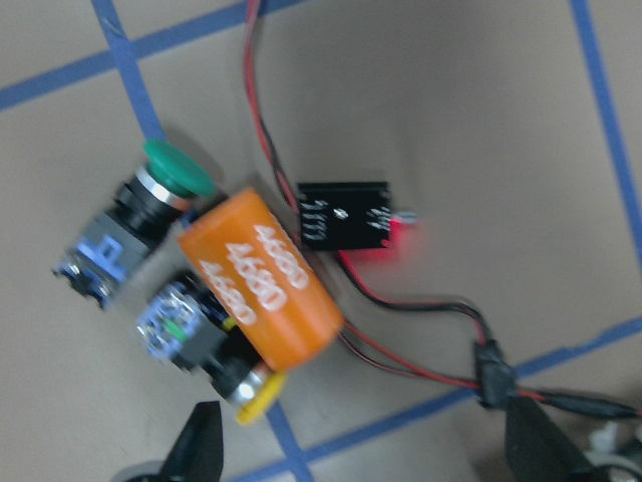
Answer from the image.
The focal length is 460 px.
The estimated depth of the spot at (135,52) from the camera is 23 cm.
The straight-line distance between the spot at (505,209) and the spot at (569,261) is 5 cm.
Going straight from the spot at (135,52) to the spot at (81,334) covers 15 cm.
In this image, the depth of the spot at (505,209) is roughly 26 cm.
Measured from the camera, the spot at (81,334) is 25 cm away.
